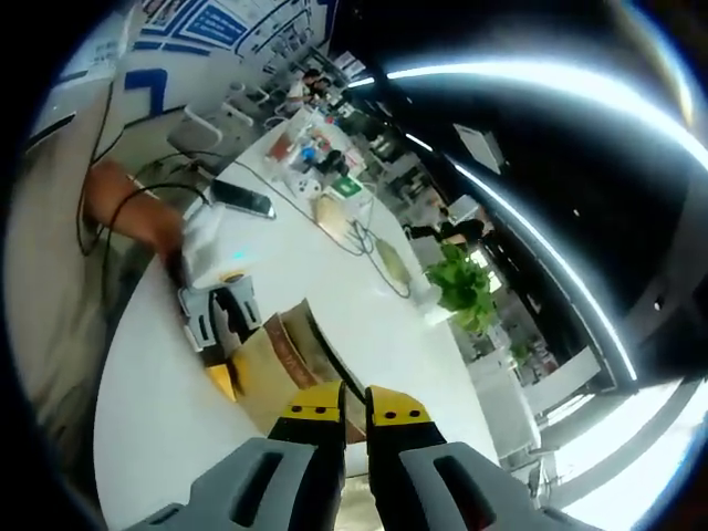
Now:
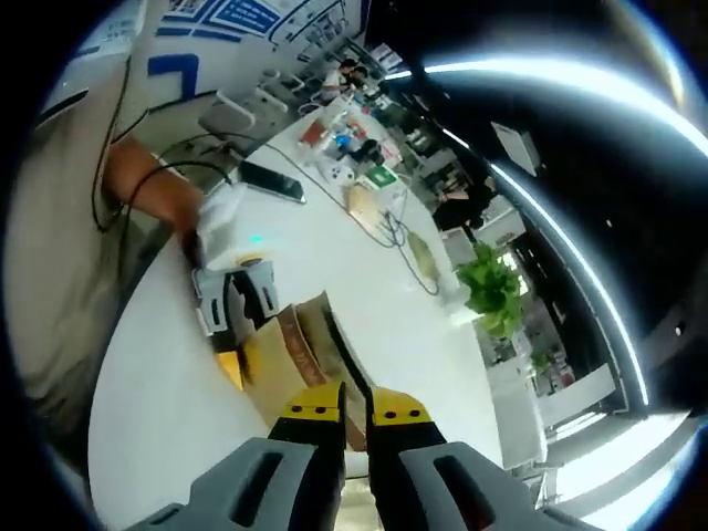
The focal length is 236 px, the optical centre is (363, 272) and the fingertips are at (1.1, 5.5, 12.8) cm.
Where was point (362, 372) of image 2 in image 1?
[350, 374]
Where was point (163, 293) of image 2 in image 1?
[149, 313]
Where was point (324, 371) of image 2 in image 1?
[312, 370]
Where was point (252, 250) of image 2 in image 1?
[235, 267]
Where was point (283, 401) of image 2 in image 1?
[282, 402]
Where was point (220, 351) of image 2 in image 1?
[210, 365]
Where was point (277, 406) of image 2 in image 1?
[274, 409]
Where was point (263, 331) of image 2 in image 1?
[251, 341]
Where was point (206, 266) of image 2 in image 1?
[192, 284]
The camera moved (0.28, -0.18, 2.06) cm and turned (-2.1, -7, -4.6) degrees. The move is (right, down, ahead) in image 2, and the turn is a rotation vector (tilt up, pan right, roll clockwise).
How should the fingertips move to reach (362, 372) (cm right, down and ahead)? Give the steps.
Match in image 1: (350, 374)
Lens distortion: small
Corrected for the turn = (350, 374) rotated by (2.1, 7, 4.6) degrees = (371, 364)
Shift in x = 371 - 362 = 9 px, too small to triangulate
Depth by eye ≈ 13.9 cm
Right of the camera ≈ -0.1 cm
Down from the camera ≈ 6.3 cm
Offset = (right, down, depth) - fingertips = (-0.1, 6.3, 13.9) - (1.1, 5.5, 12.8) = (-1.2, 0.8, 1.1) cm
If I closed now, would that point be between the fingertips? maybe
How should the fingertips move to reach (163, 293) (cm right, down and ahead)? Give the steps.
Match in image 1: (149, 313)
Lens distortion: too large to triangulate
Depth by eye ≈ 19.3 cm
Right of the camera ≈ -22.6 cm
Down from the camera ≈ 2.3 cm
Offset = (right, down, depth) - fingertips = (-22.6, 2.3, 19.3) - (1.1, 5.5, 12.8) = (-23.7, -3.2, 6.5) cm
If I closed now, would that point be between the fingertips? no
